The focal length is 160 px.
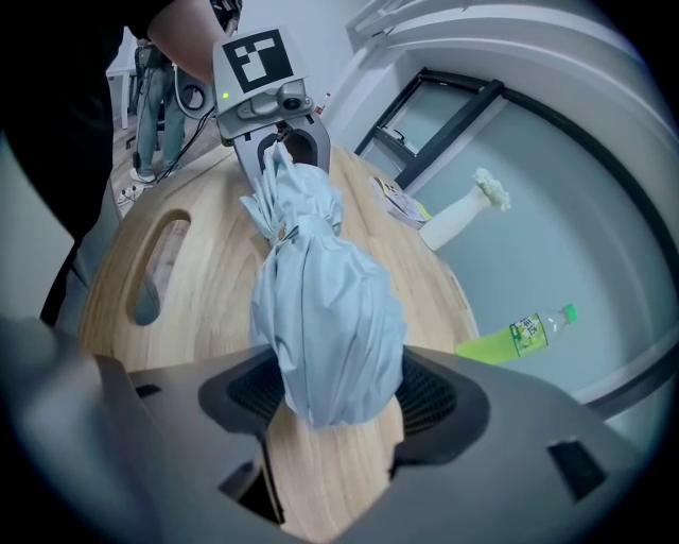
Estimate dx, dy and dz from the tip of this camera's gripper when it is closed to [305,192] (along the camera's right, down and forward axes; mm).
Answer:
(-25, -120, 25)

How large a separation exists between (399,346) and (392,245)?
0.955 feet

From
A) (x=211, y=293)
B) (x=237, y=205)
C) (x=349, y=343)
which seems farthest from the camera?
(x=237, y=205)

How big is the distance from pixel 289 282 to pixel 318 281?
0.015 metres

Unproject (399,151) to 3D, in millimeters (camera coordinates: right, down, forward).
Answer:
(500, -1002, 1140)

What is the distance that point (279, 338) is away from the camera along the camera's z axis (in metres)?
0.065

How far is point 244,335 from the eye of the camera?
11.2 centimetres

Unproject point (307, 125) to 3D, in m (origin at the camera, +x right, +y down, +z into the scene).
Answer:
(-0.039, -0.162, 0.144)

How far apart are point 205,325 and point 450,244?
1070 mm

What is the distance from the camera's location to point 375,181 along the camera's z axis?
0.496 metres

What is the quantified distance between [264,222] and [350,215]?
20.3 cm

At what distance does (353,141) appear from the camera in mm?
1498

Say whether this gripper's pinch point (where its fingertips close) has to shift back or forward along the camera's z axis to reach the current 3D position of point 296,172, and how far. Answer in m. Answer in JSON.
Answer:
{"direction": "forward", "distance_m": 0.029}

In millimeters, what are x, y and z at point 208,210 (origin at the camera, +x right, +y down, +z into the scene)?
(-150, -65, 144)

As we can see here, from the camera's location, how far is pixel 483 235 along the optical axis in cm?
68.1

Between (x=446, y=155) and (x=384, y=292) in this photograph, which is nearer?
(x=384, y=292)

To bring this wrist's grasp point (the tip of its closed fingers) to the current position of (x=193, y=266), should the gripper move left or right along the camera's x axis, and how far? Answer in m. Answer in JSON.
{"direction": "left", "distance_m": 0.124}

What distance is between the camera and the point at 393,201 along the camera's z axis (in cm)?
46.4

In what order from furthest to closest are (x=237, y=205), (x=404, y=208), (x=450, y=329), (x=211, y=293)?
(x=404, y=208) > (x=450, y=329) > (x=237, y=205) > (x=211, y=293)

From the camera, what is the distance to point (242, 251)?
14.8 cm

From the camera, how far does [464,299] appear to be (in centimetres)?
47.3

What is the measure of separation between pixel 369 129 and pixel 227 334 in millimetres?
2062

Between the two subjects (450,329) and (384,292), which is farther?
(450,329)

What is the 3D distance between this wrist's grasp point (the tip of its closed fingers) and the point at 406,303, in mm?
191

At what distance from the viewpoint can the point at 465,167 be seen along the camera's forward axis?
2.462 feet

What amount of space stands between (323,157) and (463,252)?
932 mm

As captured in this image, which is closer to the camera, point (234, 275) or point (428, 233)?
point (234, 275)
